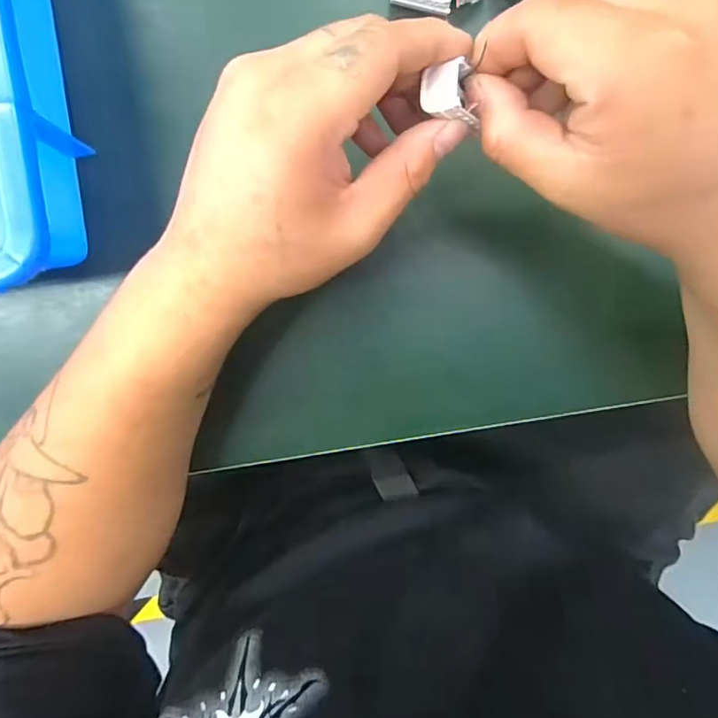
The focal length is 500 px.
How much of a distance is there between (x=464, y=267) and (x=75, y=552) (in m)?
0.27

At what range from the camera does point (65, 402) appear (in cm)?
22.3

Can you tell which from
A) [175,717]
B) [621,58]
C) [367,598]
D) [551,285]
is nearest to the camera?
[621,58]

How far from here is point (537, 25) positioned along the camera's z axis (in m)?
0.15

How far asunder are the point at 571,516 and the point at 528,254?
18.3 centimetres

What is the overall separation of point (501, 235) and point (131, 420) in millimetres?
250

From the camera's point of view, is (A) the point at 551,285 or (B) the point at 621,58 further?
(A) the point at 551,285

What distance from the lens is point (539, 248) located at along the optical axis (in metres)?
0.33

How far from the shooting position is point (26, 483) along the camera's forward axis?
23.0 cm

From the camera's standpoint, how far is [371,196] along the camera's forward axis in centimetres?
18.6

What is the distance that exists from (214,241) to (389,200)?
0.223 ft

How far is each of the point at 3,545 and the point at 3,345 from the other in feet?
0.38

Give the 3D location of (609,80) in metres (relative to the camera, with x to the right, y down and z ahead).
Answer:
(0.077, -0.086, 0.145)

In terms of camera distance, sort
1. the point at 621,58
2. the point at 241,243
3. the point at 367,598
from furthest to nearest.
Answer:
the point at 367,598, the point at 241,243, the point at 621,58

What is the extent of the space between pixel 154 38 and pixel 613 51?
299 mm

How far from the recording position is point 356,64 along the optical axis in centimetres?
15.6

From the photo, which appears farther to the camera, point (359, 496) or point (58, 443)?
point (359, 496)

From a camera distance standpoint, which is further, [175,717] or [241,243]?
[175,717]

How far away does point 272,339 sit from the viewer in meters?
0.33

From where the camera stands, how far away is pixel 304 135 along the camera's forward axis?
157mm

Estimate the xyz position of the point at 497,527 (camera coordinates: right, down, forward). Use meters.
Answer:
(0.096, 0.115, 0.357)

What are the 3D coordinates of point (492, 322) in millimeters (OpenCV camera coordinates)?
(95, -27, 352)

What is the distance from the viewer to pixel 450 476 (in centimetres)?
38.3
